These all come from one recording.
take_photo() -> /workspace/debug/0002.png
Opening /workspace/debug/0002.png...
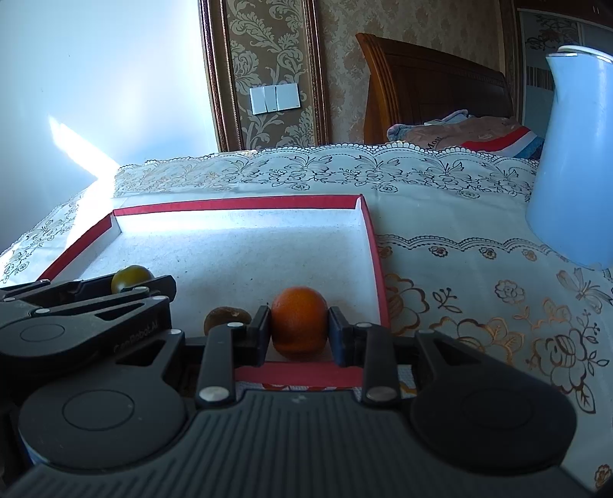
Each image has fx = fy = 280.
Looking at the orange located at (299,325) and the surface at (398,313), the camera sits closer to the orange located at (299,325).
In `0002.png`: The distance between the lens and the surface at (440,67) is 1.158 m.
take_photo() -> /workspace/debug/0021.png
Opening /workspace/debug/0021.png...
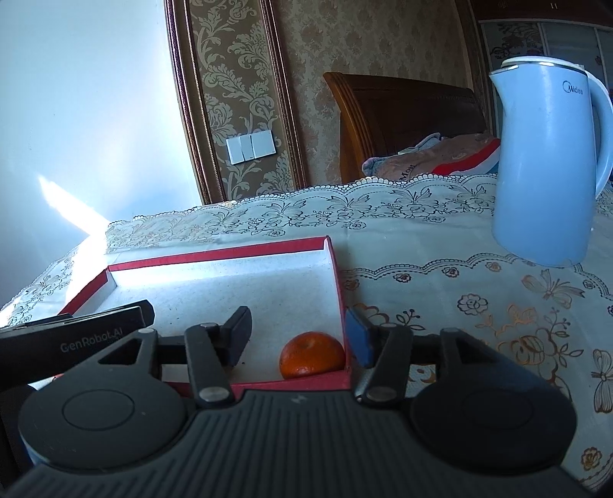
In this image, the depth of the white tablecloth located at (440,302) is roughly 0.227 m.
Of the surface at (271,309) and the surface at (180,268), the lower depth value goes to the surface at (271,309).
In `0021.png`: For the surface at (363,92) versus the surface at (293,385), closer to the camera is the surface at (293,385).
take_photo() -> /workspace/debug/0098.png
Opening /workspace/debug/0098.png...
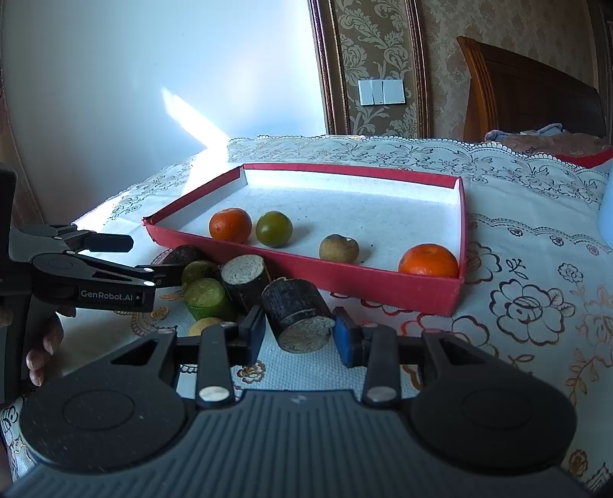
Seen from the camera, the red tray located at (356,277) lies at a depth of 0.186 m.
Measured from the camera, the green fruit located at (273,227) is 0.257 m away.
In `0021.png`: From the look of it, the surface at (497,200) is 0.292 m from the camera.
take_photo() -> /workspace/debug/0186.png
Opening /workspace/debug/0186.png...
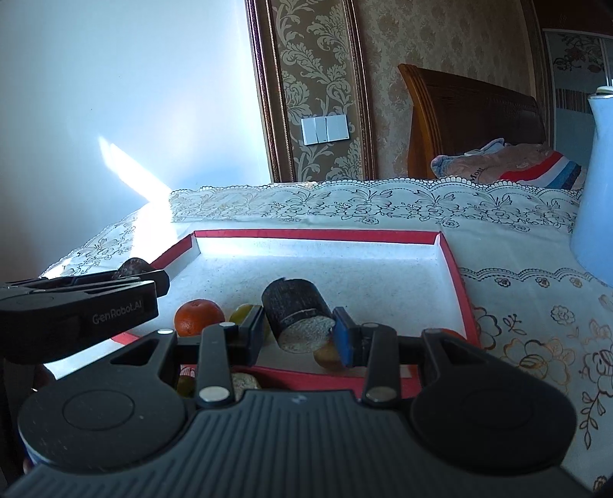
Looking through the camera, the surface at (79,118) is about 0.628 m away.
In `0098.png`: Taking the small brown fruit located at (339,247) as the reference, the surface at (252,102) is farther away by 0.647 m.
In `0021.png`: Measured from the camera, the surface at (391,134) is 1.220 m away.
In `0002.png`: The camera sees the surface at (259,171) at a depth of 0.482 m.
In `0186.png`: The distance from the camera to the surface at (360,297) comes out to 0.258 m.
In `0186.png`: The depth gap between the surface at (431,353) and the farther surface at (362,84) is 0.833 m.
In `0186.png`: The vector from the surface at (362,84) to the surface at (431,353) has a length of 1.045 m.
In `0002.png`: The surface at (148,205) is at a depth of 0.316 m.
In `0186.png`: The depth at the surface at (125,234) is 0.507 m.
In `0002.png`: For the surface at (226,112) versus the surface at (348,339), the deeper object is the surface at (226,112).
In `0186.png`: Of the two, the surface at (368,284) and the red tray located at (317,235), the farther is the red tray located at (317,235).
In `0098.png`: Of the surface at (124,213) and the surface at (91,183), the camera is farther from the surface at (91,183).
